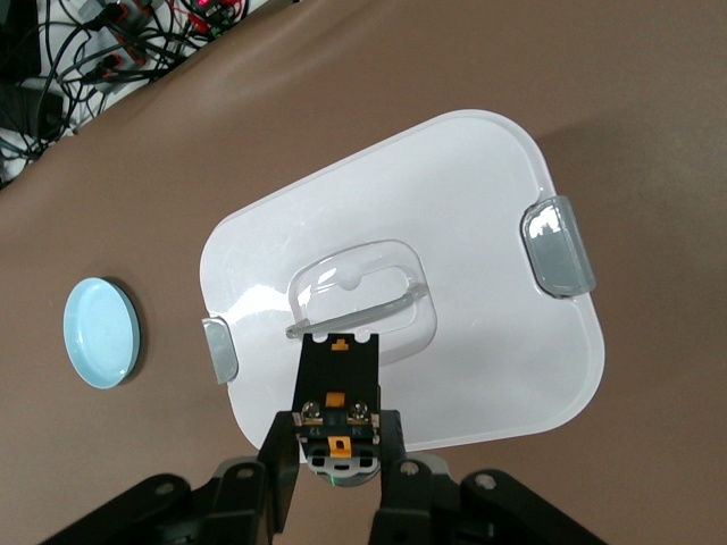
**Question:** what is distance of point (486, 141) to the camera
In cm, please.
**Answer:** About 30.2 cm.

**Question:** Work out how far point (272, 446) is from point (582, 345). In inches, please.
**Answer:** Somewhere around 9.0 in.

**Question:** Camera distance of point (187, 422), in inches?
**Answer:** 26.1 in or so.

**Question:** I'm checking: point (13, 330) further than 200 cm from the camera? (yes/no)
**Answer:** no

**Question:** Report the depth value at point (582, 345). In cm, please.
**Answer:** The camera is 28.5 cm from point (582, 345).

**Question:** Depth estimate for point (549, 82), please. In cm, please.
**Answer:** Somewhere near 42.3 cm.

